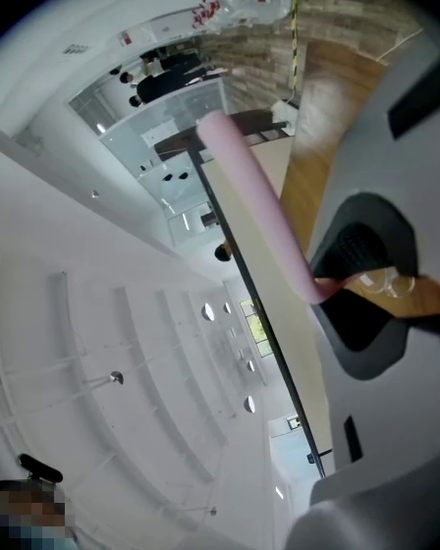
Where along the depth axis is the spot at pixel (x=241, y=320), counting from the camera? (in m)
Approx. 5.25 m.

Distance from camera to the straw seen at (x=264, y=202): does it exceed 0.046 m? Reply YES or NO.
YES.

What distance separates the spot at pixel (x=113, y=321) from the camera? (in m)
Approx. 2.59 m.

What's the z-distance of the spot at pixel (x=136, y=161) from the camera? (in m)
Approx. 2.41 m.

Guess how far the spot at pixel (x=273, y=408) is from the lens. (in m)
Approx. 4.29 m.

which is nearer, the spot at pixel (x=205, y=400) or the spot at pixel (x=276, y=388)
The spot at pixel (x=205, y=400).

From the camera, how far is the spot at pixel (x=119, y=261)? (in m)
Approx. 2.26 m.

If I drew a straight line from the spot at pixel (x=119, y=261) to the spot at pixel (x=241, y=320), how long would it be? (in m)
Approx. 4.32 m.

